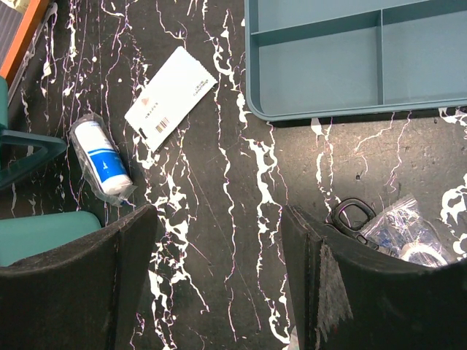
Compared with the jaws, the white card at (182,82) is off to the left.
For the fingertips to be even with the plastic bag at (399,229), the arm must advance 2.3 cm.
The side offset from the fingertips to the plastic bag at (399,229) works out to 13.4 cm to the right.
Counting only the direction the gripper points, the teal tray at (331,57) is ahead of the jaw tips by 15.5 cm.
Taken left-right from the claw, the teal tray is located 9.6 cm to the right.
Along the tool axis, the white card at (182,82) sits beyond the tool tip by 18.4 cm.
